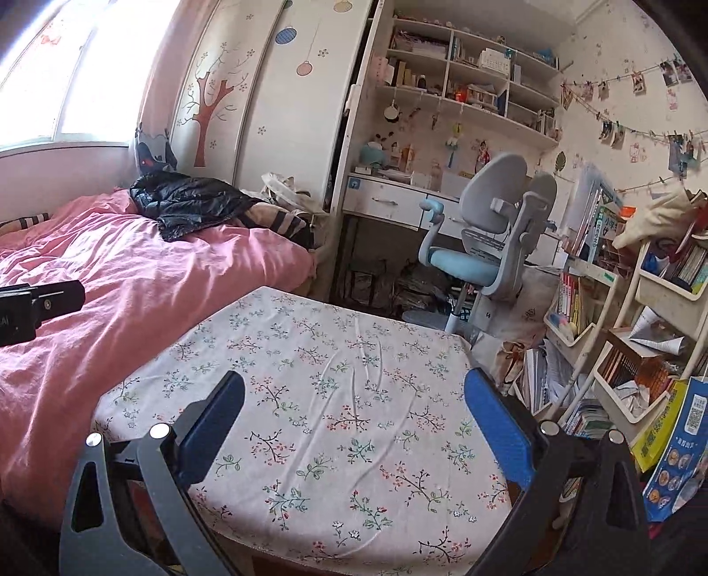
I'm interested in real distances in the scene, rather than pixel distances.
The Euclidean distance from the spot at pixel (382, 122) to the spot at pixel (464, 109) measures 566 mm.
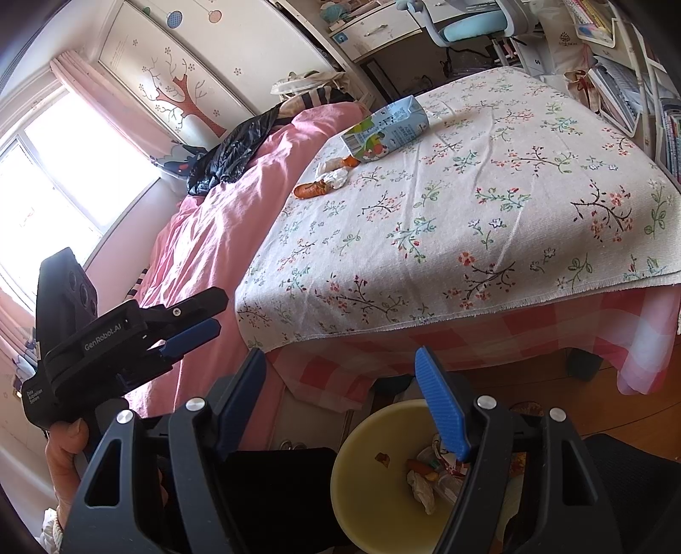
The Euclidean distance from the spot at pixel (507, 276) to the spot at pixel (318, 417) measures 402 mm.
